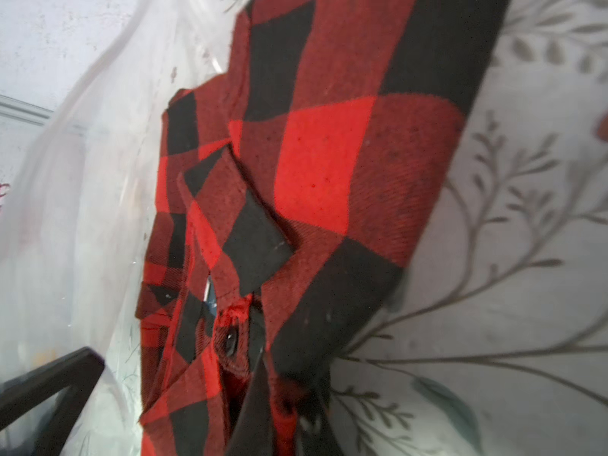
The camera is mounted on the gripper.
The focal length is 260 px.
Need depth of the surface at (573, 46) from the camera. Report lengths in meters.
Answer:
It's 0.08 m away.
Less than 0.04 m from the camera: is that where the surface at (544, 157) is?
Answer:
No
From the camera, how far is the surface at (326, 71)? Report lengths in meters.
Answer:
The depth is 0.08 m.
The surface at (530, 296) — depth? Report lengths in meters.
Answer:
Close to 0.09 m.
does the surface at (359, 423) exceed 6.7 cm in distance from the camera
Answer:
Yes
